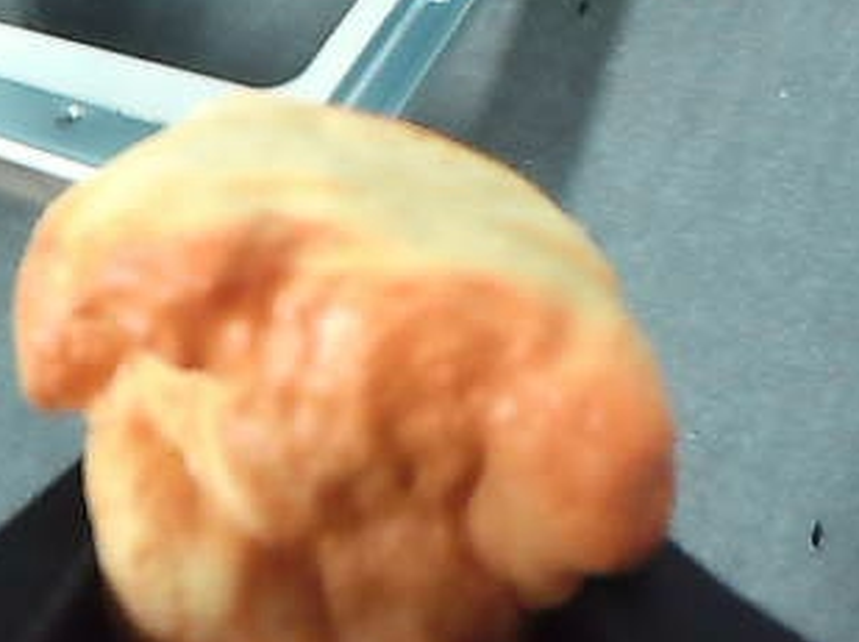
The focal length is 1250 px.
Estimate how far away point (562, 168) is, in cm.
36.1
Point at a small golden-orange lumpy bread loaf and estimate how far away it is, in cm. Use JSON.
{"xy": [337, 407], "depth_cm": 7.5}
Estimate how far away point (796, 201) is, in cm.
33.2
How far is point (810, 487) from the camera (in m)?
0.301
